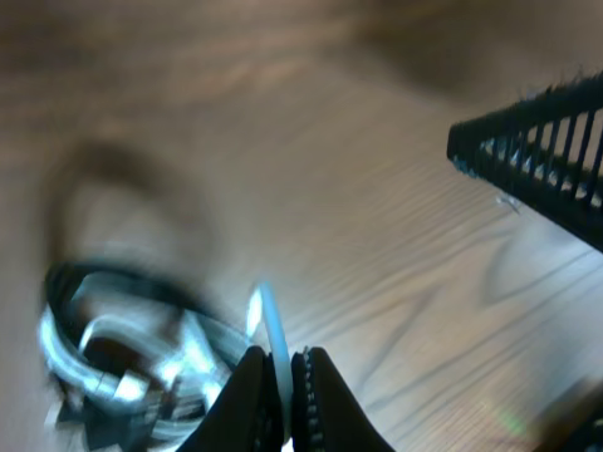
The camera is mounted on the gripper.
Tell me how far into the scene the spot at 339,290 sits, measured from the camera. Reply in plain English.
The distance between the lens and the spot at 339,290 is 273 millimetres.
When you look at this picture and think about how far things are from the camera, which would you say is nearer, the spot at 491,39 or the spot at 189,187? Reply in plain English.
Comparing the spot at 491,39 with the spot at 189,187, the nearer to the camera is the spot at 189,187.
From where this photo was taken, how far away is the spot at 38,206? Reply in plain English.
Looking through the camera, the spot at 38,206 is about 198 millimetres away.
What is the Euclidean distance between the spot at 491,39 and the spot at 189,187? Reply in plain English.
The estimated distance from the spot at 189,187 to the spot at 491,39 is 253 millimetres.
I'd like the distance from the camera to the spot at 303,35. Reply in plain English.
From where the picture was taken, the spot at 303,35 is about 249 millimetres away.
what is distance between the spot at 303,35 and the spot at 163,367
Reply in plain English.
Straight-line distance, the spot at 303,35 to the spot at 163,367: 213 millimetres.
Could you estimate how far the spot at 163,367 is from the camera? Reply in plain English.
The z-distance from the camera to the spot at 163,367 is 228 millimetres.
